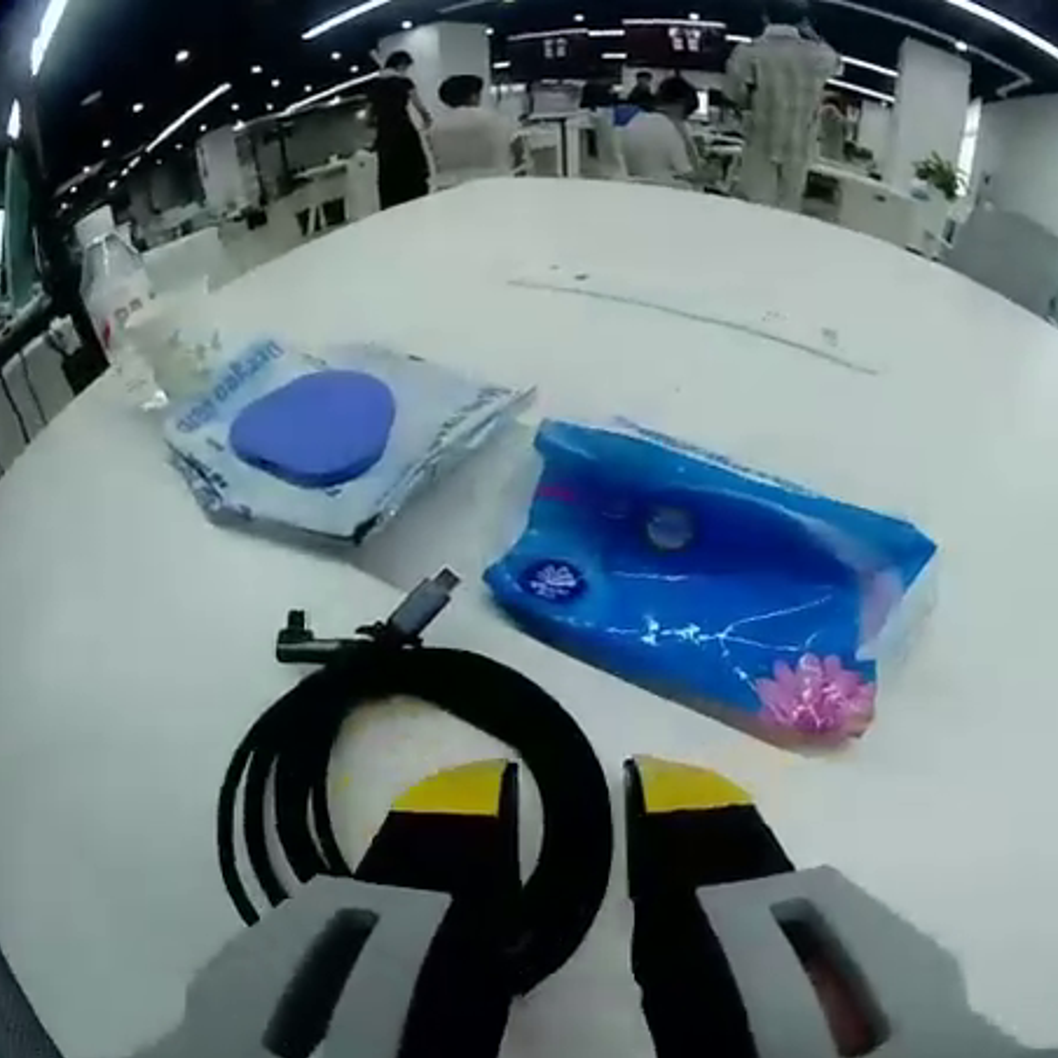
<question>Any idea how wide the bright blue tissue pack located at (724, 586) is?
(A) 139 mm (B) 74 mm</question>
<answer>B</answer>
<question>the depth at the bright blue tissue pack located at (724, 586)?
(A) 151 mm (B) 311 mm</question>
<answer>A</answer>
